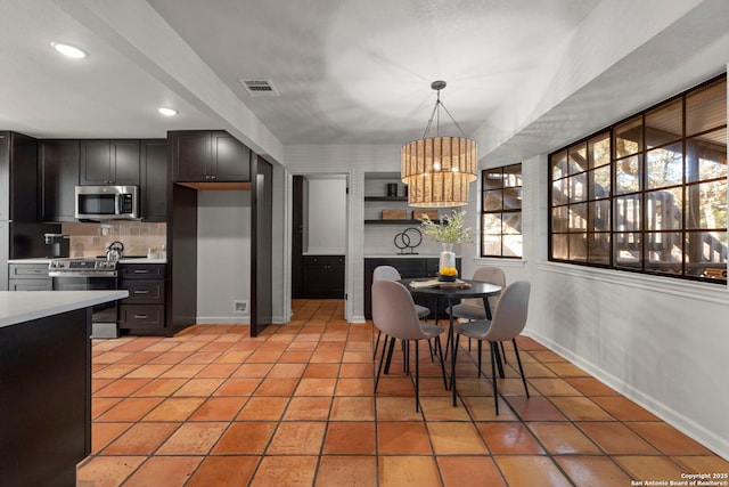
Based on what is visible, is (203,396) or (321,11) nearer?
(321,11)

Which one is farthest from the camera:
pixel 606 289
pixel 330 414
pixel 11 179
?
pixel 11 179

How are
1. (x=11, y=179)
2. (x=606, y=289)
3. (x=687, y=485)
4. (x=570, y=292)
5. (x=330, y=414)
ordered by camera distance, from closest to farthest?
(x=687, y=485) → (x=330, y=414) → (x=606, y=289) → (x=570, y=292) → (x=11, y=179)

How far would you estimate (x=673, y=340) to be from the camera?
2.07 m

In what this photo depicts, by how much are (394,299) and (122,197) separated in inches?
142

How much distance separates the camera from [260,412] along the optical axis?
2.22 m

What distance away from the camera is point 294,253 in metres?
6.25

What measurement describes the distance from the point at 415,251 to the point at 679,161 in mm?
3441

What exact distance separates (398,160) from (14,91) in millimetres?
3902

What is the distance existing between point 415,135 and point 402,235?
1.68 meters

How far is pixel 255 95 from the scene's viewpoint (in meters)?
3.06

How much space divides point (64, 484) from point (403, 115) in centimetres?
358

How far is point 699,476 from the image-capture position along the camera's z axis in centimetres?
162

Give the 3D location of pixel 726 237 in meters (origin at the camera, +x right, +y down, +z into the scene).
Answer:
(2.03, -0.03, 1.88)

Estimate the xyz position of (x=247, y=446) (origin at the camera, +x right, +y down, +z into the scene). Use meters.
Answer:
(-0.65, 1.13, 1.87)

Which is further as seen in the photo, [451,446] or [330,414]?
[330,414]

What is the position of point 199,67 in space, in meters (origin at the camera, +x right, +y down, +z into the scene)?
(-1.20, -1.27, 2.44)

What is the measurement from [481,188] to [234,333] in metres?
3.71

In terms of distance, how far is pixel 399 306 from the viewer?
7.69 feet

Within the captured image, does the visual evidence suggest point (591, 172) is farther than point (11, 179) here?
No

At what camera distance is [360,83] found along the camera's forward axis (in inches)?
111

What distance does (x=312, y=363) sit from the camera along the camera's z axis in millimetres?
3090

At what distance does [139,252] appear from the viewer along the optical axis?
4.35 metres
